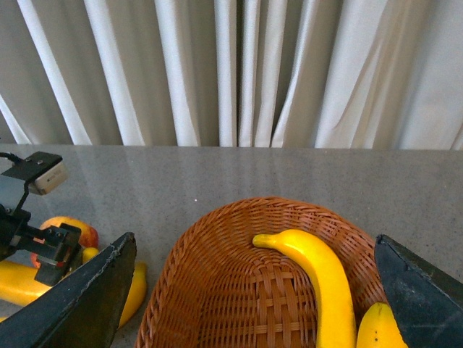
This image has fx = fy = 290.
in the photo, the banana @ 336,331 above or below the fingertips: below
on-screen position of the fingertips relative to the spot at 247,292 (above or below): above
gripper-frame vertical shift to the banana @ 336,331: 176 millimeters down
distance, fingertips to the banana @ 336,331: 209 millimeters
